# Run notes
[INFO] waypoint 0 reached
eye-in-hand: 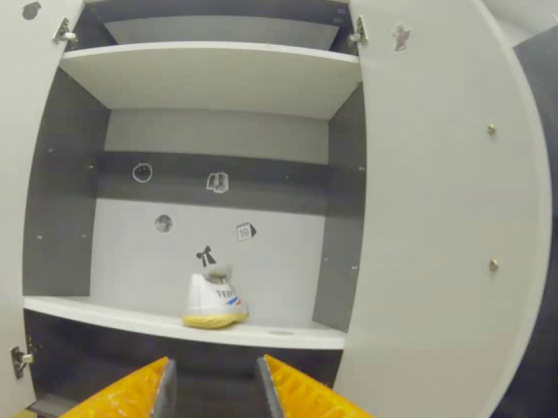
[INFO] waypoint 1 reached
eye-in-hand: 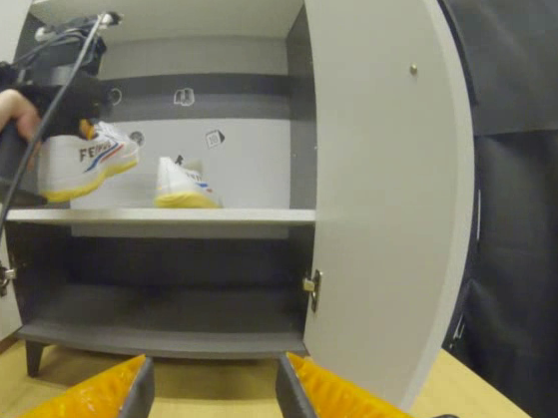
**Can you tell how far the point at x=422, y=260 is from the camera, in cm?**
It's 19.5 centimeters away.

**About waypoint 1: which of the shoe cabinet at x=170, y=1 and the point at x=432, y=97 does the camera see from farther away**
The shoe cabinet at x=170, y=1 is the farther one.

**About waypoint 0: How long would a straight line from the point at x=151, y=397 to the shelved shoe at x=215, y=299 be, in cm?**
They're about 28.7 centimeters apart.

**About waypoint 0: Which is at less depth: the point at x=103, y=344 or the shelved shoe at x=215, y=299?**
It's the shelved shoe at x=215, y=299.

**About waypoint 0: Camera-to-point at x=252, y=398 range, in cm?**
Roughly 48.0 centimeters from the viewpoint.

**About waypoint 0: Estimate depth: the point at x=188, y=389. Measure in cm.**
It's roughly 47.9 centimeters from the lens.

